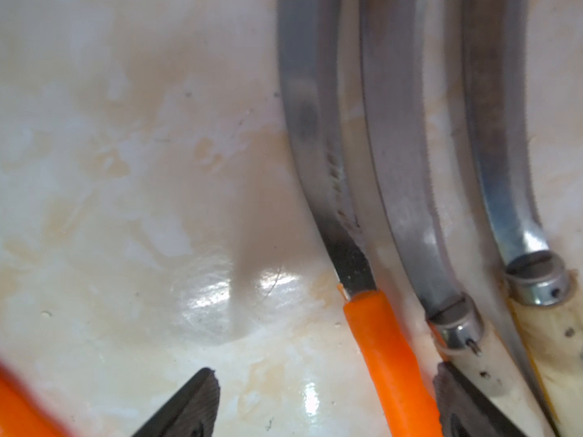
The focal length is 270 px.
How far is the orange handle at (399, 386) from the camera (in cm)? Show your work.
Real span ≈ 1.8 cm
Endpoints: (378, 395), (421, 379)
Span in pixels = sqrt((421 - 378)^2 + (395 - 379)^2) = 46 px
Depth = focal length * real span / span in pixels = 270 * 1.8 / 46 = 10.6 cm
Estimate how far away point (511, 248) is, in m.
0.089
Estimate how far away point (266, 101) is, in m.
0.079
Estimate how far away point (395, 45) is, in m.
0.070
